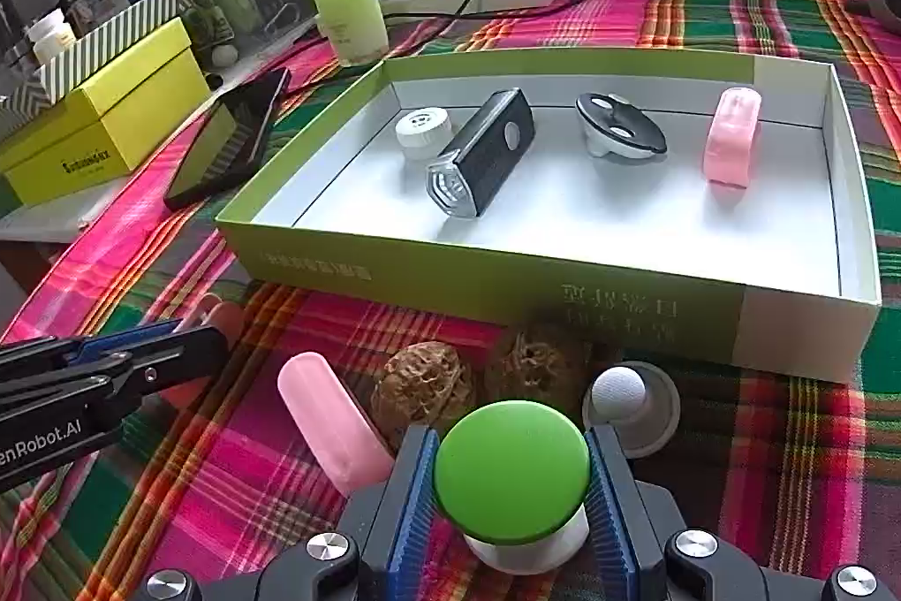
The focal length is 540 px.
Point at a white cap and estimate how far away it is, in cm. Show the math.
Position in the image: (421, 128)
Endpoints: (398, 143), (451, 124)
Size in pixels = sqrt((451 - 398)^2 + (143 - 124)^2) = 56 px
Physical size ≈ 2.7 cm
Distance = focal length * physical size / size in pixels = 540 * 2.7 / 56 = 26.0 cm
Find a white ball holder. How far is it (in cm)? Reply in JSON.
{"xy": [632, 399], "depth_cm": 12.0}
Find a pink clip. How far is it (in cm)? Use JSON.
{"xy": [731, 138], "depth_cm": 18.9}
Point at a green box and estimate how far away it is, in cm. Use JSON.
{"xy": [809, 323], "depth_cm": 12.5}
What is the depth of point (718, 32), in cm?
31.6
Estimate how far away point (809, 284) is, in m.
0.163
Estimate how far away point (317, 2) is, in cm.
36.5
